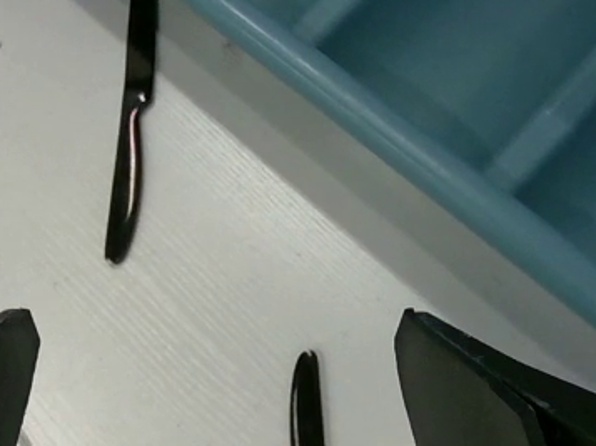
Query: Work out how much farther pixel <75, 351> lies from the camera than pixel <287, 50> does.
Result: 2.6 in
Query: Pixel <281, 37> is how far from the camera?
Result: 11.7 in
Query: Find the distance between pixel <239, 89> and the camera.
Result: 15.6 in
Query: How far into the scene is pixel <206, 201>, counting from the camera?
Result: 14.9 in
Query: Measure pixel <287, 50> to pixel <239, 89>, straight line.
Result: 4.2 in
Query: Estimate, in the real 3D scene, the distance from pixel <5, 117> to pixel <95, 184>.
Result: 3.3 in
Query: So how far away from us is pixel <5, 117> in this picture?
Result: 16.0 in
Query: Distance of pixel <95, 184> from the lens?
Result: 15.3 in
